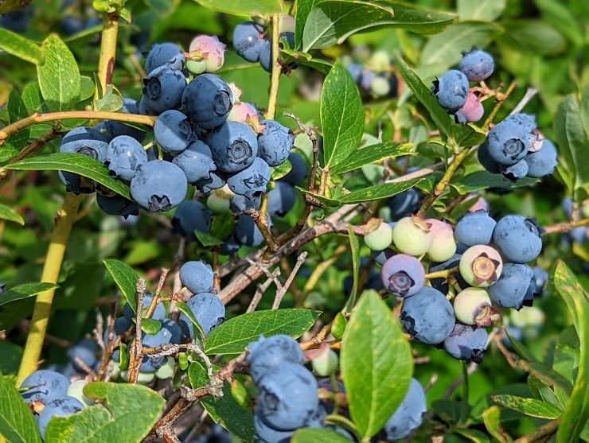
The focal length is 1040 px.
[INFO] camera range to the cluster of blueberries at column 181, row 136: 271 mm.
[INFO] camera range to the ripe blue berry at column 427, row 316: 278 mm.
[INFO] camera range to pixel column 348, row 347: 236 mm.
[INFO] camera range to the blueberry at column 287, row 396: 230 mm.
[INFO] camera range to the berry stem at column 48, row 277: 321 mm.
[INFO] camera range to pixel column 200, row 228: 332 mm.
